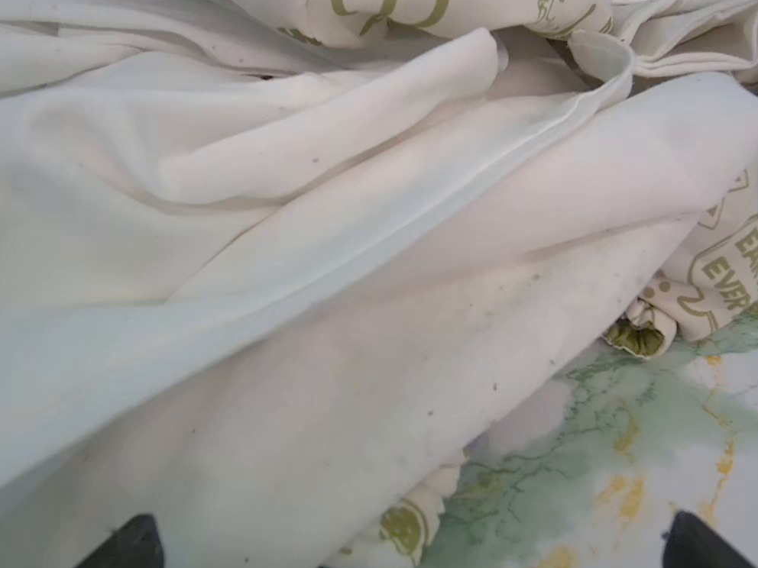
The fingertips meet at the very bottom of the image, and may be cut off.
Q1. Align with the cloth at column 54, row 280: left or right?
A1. left

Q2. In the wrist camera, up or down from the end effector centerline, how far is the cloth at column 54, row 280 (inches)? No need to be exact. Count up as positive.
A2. +1

